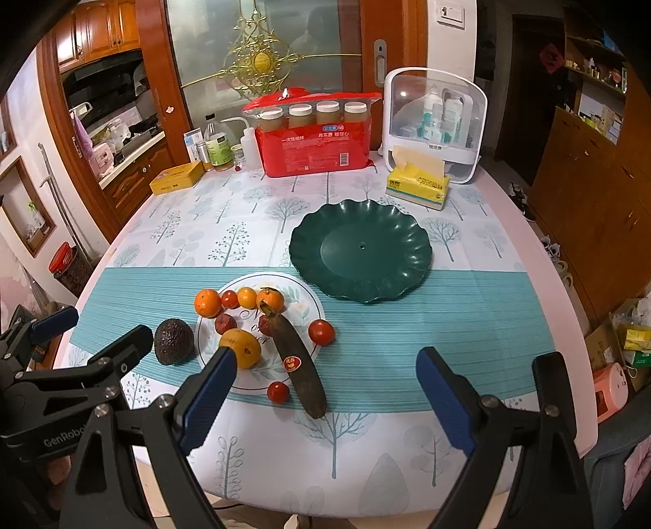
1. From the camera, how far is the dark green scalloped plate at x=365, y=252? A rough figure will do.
416 mm
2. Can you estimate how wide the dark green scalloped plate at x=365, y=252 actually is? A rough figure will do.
238 mm
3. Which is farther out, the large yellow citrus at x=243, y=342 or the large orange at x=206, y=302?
the large orange
